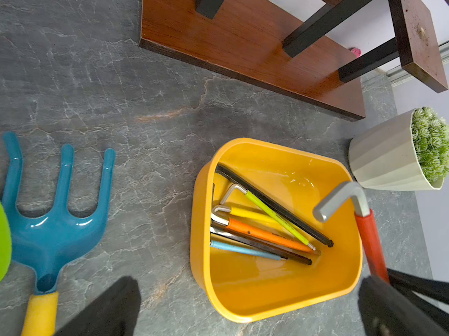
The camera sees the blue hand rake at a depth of 0.19 m.
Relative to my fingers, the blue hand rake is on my left.
